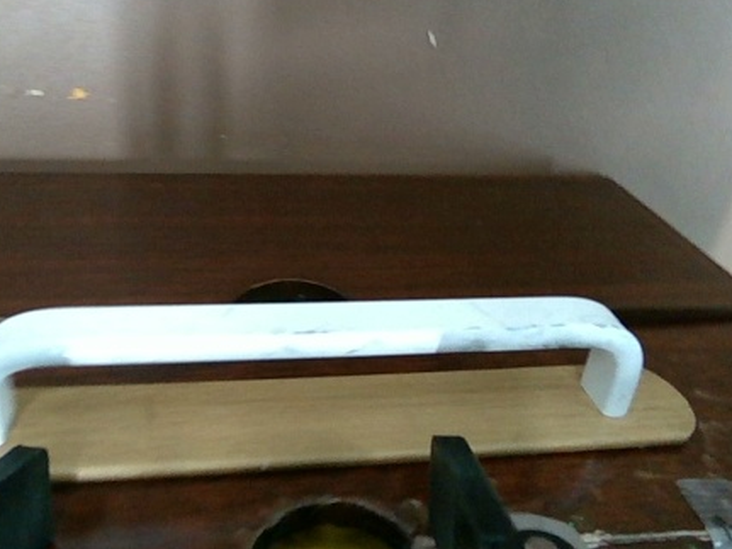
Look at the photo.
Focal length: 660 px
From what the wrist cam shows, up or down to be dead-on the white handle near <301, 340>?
Up.

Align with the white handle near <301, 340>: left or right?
Right.

